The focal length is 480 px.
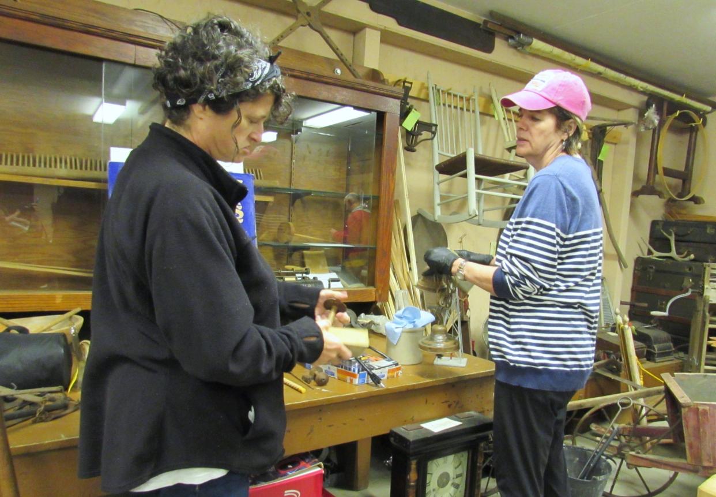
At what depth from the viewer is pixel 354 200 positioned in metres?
2.36

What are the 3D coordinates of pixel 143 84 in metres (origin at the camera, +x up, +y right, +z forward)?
(0.60, -0.78, 1.74)

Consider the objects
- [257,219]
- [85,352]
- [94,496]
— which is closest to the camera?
[94,496]

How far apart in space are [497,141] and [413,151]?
0.84 m

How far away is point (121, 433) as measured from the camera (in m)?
0.77

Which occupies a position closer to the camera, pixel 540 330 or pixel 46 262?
pixel 540 330

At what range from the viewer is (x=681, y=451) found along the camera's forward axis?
215cm

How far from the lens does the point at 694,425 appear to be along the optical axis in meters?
1.89

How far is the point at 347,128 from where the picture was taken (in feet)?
7.56

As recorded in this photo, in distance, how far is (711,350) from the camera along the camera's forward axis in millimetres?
3586

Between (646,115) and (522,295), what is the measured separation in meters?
3.07

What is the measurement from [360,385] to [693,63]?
3568 millimetres

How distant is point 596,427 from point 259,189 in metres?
1.99

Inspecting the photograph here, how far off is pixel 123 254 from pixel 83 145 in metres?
1.26

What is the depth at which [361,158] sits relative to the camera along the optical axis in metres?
2.34

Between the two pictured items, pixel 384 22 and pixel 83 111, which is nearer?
pixel 83 111

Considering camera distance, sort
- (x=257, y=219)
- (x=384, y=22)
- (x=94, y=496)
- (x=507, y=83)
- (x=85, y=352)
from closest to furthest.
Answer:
(x=94, y=496) < (x=85, y=352) < (x=257, y=219) < (x=384, y=22) < (x=507, y=83)

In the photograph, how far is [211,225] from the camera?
73 centimetres

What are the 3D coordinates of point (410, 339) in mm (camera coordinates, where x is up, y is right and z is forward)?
(-361, 207, 1894)

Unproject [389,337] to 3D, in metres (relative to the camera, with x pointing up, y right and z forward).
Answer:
(-0.36, 0.13, 1.91)

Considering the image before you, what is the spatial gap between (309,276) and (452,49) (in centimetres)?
160

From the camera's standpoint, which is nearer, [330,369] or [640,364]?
[330,369]

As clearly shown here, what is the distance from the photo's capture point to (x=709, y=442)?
1.89 m
